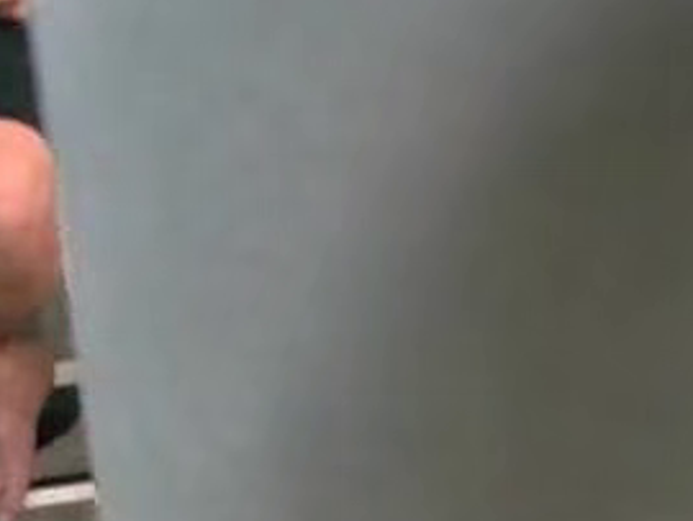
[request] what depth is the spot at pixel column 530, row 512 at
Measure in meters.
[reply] ~0.047 meters
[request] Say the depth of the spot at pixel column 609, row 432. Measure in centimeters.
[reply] ~4.6 centimeters
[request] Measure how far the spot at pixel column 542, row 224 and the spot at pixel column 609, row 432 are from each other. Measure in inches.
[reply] ~0.4 inches
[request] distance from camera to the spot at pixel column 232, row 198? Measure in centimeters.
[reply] ~4.8 centimeters
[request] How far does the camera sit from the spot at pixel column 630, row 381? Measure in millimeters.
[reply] ~45 millimeters
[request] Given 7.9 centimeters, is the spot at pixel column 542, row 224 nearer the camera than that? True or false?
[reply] True
